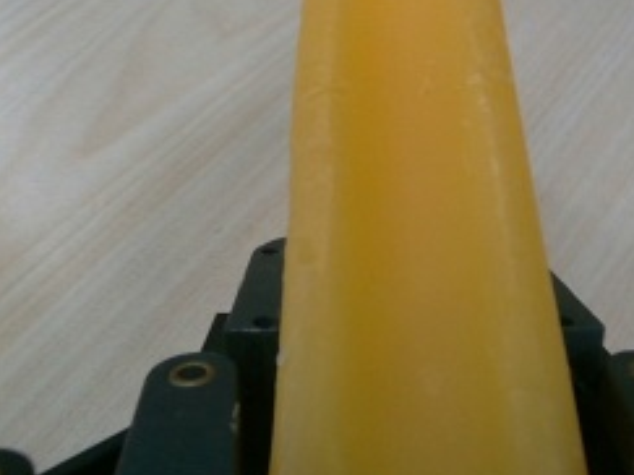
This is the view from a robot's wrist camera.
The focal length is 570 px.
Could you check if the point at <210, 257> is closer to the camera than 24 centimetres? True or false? True.
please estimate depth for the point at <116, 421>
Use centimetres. 13
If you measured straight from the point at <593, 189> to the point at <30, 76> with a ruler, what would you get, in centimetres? 17
